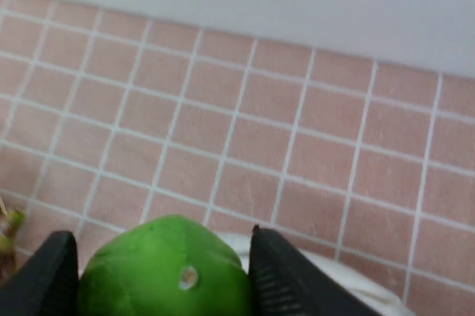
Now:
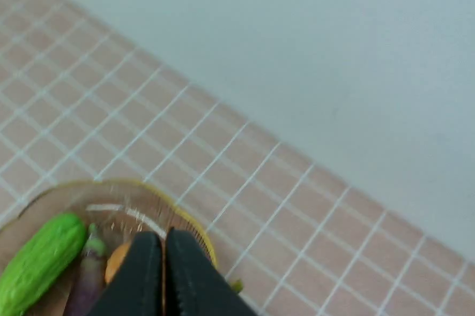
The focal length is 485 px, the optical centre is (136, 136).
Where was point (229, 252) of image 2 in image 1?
[30, 164]
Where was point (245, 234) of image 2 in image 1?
[44, 133]
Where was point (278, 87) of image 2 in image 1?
out of view
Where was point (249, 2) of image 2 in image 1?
out of view
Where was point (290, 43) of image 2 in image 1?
out of view
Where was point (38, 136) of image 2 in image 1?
out of view
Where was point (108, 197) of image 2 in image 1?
out of view
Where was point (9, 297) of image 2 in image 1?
out of view
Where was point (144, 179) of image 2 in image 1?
out of view
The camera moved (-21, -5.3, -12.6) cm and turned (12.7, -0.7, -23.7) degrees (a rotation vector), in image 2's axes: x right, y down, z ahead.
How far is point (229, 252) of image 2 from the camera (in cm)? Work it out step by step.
Match in image 1: (30, 164)
Lens distortion: small
With the camera's turn undone = (30, 164) rotated by (-12.7, 0.7, 23.7) degrees = (9, 226)
Disparity in x = 9 - 229 = -220 px
Pixels from centre = 9 - 136 = -127 px
Depth = (focal length × move right - pixels from centre × move ahead) / disparity = (485 × (-21) - (-127) × (-12.6)) / (-220) = (-10185 - 1600.2) / (-220) = -11785.2 / (-220) = 53.6 cm
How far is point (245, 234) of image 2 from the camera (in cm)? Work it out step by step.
Match in image 1: (44, 133)
Lens distortion: small
With the camera's turn undone = (44, 133) rotated by (-12.7, 0.7, 23.7) degrees = (36, 202)
Disparity in x = 36 - 245 = -209 px
Pixels from centre = 36 - 136 = -100 px
Depth = (focal length × move right - pixels from centre × move ahead) / disparity = (485 × (-21) - (-100) × (-12.6)) / (-209) = (-10185 - 1260) / (-209) = -11445 / (-209) = 54.8 cm
